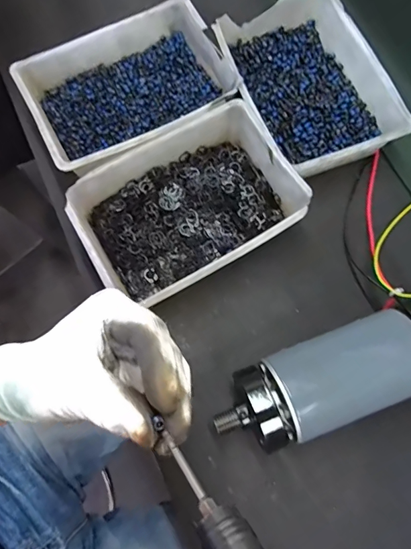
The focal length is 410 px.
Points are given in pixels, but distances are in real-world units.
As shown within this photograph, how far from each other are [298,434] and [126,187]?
0.278m

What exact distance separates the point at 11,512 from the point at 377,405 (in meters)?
0.397

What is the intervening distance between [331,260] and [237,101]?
0.603 ft

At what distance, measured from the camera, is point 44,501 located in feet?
1.538

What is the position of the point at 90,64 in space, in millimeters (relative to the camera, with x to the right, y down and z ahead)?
(-129, -235, 462)

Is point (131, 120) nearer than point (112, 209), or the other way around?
point (112, 209)

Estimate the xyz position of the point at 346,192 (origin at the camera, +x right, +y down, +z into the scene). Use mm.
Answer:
(149, -87, 446)

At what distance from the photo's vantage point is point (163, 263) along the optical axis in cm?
40.7

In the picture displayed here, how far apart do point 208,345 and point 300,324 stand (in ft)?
0.299

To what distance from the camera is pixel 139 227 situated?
40.4cm

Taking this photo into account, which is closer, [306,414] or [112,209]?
[306,414]

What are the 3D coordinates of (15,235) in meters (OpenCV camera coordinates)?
(-0.608, -0.123, 1.301)

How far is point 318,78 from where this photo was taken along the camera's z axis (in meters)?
0.479

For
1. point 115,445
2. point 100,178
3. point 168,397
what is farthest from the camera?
point 115,445

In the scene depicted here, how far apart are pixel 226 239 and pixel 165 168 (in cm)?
9.7

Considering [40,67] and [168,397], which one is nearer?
[168,397]

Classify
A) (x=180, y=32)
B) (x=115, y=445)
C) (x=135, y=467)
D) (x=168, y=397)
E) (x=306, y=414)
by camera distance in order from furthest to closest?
(x=135, y=467) > (x=115, y=445) > (x=180, y=32) > (x=306, y=414) > (x=168, y=397)

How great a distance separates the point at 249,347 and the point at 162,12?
37.4 cm

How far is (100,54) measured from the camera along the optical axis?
18.15 inches

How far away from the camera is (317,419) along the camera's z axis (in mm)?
328

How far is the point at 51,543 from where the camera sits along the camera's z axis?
1.456ft

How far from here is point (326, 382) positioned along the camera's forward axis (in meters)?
0.331

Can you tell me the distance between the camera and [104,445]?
53.2cm
